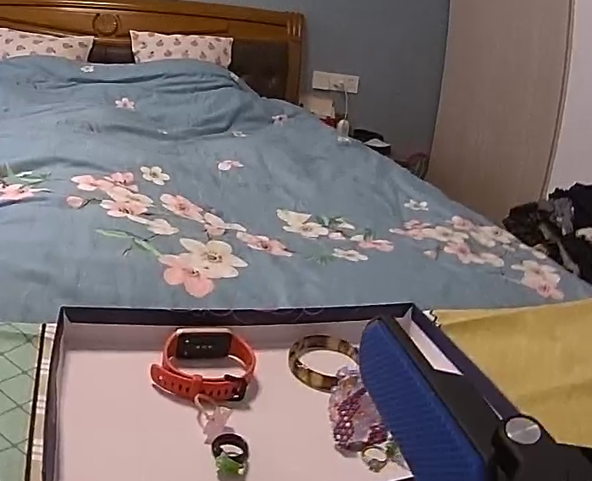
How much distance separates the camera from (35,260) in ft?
1.797

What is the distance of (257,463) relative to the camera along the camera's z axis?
11.49 inches

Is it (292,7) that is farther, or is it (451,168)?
(451,168)

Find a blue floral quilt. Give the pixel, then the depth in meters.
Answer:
(102,181), 0.823 meters

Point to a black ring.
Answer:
(231, 447)

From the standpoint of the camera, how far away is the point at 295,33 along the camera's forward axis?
229.4 cm

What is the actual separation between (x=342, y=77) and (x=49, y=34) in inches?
55.86

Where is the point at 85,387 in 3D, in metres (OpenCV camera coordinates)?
(-0.133, 0.100, 0.316)

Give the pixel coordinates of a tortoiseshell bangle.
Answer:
(322, 360)

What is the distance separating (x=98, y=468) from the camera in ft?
0.843

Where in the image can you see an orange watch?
(204, 364)

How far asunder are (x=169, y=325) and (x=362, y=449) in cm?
16.8

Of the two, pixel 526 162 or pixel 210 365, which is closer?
pixel 210 365

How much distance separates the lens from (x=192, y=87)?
6.166ft

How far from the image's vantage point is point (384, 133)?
2727mm

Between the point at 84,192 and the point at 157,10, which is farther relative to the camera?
the point at 157,10

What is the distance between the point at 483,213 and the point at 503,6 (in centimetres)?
97.6

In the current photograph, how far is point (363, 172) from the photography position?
1.349 m

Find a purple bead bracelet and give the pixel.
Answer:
(352, 409)

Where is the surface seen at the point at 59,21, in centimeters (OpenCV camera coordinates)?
(-97.7, -93.6, 191.6)

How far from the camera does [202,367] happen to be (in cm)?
36.6

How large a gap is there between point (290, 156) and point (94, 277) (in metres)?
0.934
